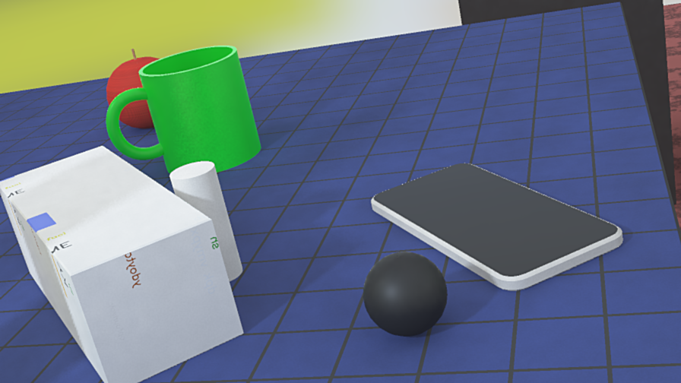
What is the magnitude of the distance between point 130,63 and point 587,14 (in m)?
0.47

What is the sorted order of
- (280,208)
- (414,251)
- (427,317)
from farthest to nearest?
(280,208)
(414,251)
(427,317)

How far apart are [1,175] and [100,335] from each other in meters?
0.45

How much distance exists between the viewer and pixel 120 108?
27.29 inches

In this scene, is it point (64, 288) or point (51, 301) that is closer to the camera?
point (64, 288)

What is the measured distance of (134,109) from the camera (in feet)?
2.72

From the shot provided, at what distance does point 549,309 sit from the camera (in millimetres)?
421

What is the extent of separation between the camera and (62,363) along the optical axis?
468 mm

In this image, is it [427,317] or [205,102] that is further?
[205,102]

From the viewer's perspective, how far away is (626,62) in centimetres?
75.1

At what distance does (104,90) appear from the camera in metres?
1.06

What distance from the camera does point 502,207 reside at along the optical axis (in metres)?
0.52

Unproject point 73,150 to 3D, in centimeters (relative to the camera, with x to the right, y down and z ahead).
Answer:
(-25.3, -3.9, 84.5)

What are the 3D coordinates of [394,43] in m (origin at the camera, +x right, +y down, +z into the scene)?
(0.060, -0.163, 0.984)

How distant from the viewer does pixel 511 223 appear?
0.49 meters

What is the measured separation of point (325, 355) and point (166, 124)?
327mm

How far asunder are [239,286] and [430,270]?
141 mm

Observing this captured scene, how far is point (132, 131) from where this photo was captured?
0.87 metres

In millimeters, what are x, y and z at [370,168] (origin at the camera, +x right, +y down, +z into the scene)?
(22, -17, 642)

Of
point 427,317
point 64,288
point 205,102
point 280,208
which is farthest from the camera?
point 205,102

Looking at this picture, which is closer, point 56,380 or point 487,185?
point 56,380

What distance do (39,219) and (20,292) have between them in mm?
104

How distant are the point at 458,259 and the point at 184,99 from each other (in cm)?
29.2
